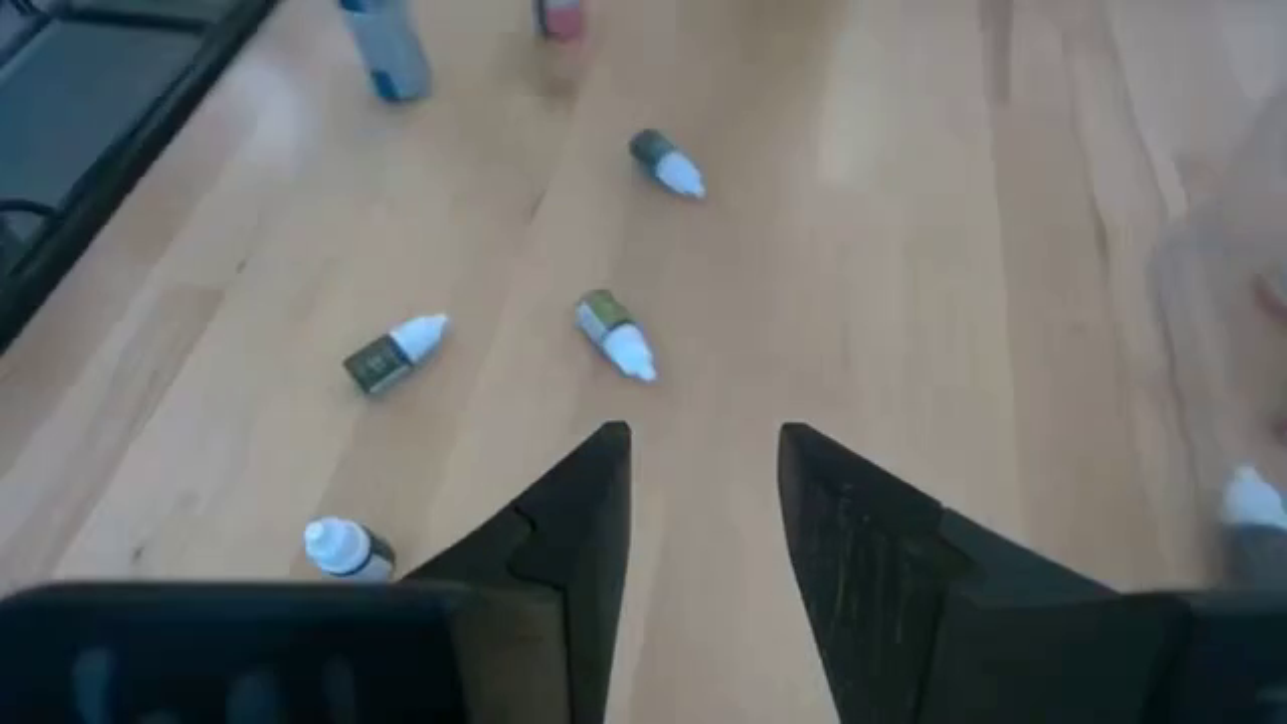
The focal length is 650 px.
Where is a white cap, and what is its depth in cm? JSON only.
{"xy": [417, 334], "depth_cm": 28.6}
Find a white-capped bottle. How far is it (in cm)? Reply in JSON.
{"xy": [346, 550], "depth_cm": 22.0}
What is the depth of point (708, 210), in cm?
33.5
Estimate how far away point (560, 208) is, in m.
0.34
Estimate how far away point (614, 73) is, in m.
0.39
